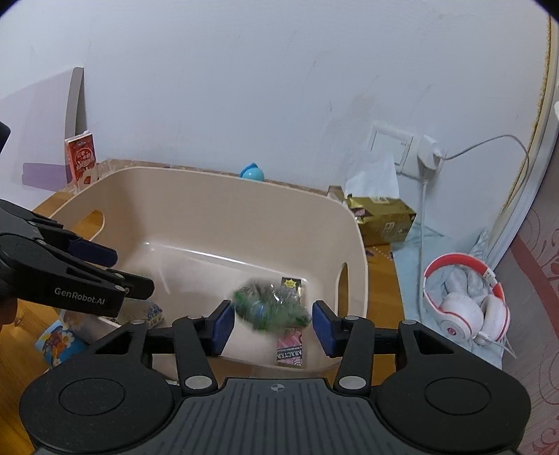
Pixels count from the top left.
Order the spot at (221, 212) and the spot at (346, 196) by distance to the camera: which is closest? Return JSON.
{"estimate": "spot at (221, 212)"}
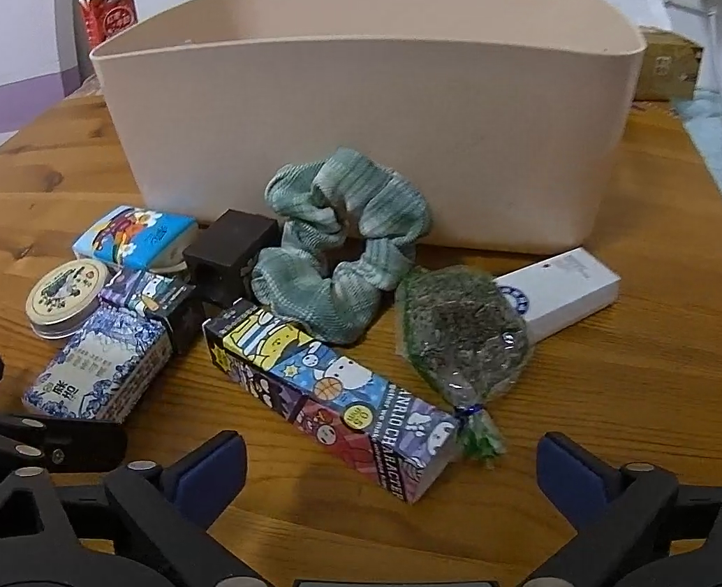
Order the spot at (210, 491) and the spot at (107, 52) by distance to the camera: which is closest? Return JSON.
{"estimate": "spot at (210, 491)"}
